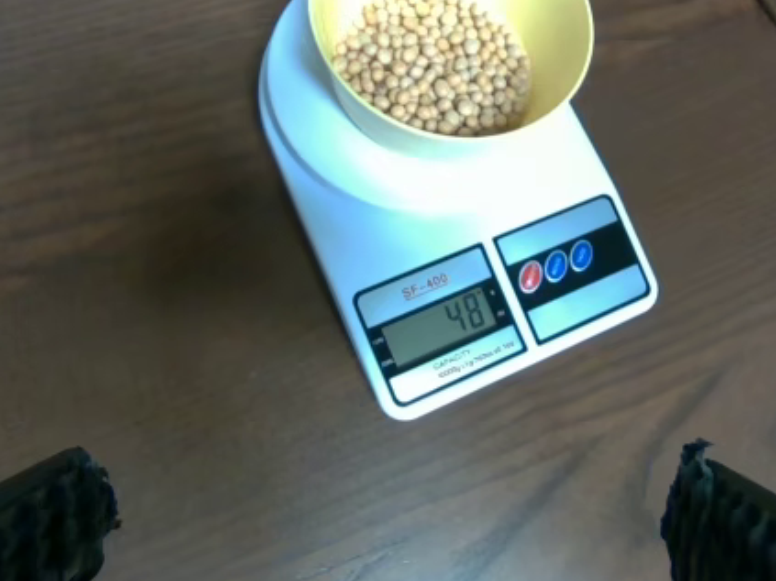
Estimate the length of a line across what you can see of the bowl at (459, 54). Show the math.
Actual size ~ 11.3 cm
Edge pixels: (323, 54), (589, 54)
Size in the image = 589 - 323 = 266 px
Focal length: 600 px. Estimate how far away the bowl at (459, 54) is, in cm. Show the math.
Distance from the camera = focal length * actual size / size in the image = 600 * 11.3 / 266 = 25.5 cm
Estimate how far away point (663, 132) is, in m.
0.337
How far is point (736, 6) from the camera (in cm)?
36.9
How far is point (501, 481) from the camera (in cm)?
27.6
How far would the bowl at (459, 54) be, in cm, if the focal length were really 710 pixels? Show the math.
Distance from the camera = focal length * actual size / size in the image = 710 * 11.3 / 266 = 30.2 cm
